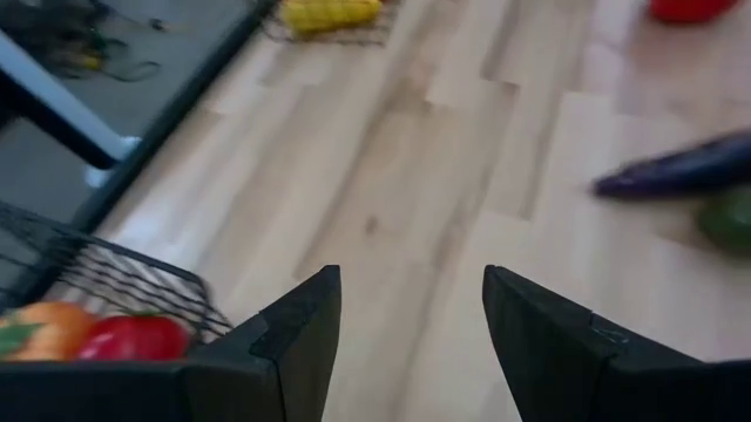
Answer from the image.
The bright red fruit at (129, 338) would linger in the frame longest under a pan in which direction, right or left?

left

Splitting the photo down the middle, which half would be safe to throw away if the bright red fruit at (129, 338) is needed, right or left?

right

